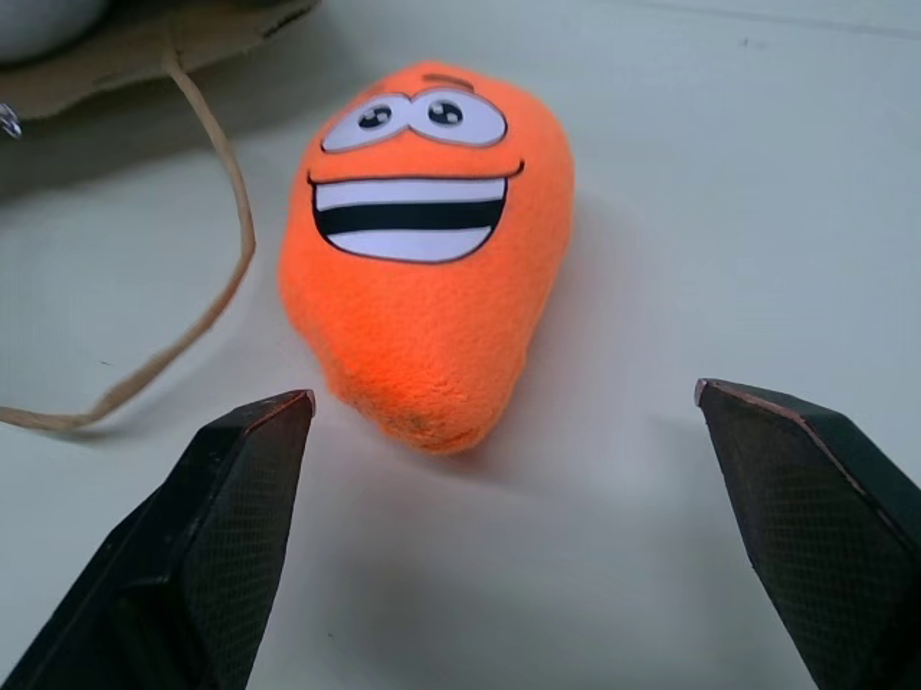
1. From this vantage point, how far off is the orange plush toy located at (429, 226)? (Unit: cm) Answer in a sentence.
The orange plush toy located at (429, 226) lies at roughly 11.6 centimeters from the camera.
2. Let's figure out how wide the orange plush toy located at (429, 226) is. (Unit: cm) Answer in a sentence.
Width-wise, the orange plush toy located at (429, 226) comes in at 6.1 centimeters.
